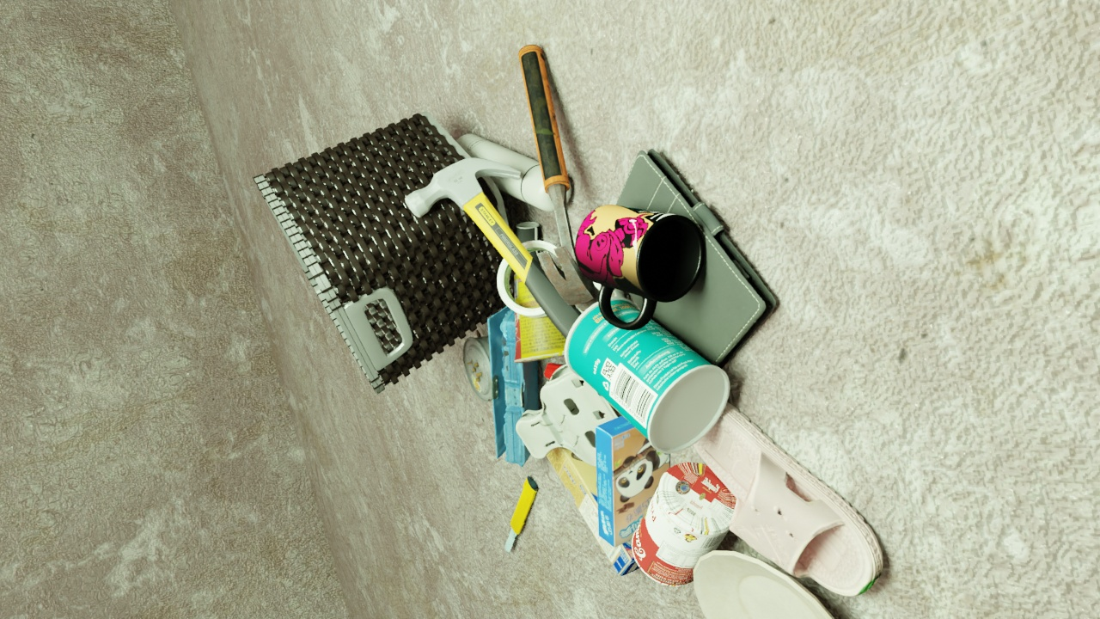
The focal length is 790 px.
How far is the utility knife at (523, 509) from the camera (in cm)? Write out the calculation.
Edge pixels: (533, 479), (507, 551)
Real size across the view ≈ 12.8 cm
Size in the image = √((533 - 507)² + (551 - 479)²) = 77 px
Depth = focal length × real size / size in the image = 790 × 12.8 / 77 = 131.3 cm
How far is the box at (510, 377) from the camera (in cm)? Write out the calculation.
Edge pixels: (510, 310), (519, 465)
Real size across the view ≈ 22.0 cm
Size in the image = √((519 - 510)² + (465 - 310)²) = 155 px
Depth = focal length × real size / size in the image = 790 × 22.0 / 155 = 112.1 cm
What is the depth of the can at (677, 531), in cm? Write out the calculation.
Edge pixels: (709, 468), (656, 581)
Real size across the view ≈ 13.6 cm
Size in the image = √((709 - 656)² + (581 - 468)²) = 125 px
Depth = focal length × real size / size in the image = 790 × 13.6 / 125 = 86.0 cm
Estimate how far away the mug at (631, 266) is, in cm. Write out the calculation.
Edge pixels: (574, 251), (704, 251)
Real size across the view ≈ 12.6 cm
Size in the image = 704 - 574 = 130 px
Depth = focal length × real size / size in the image = 790 × 12.6 / 130 = 76.6 cm
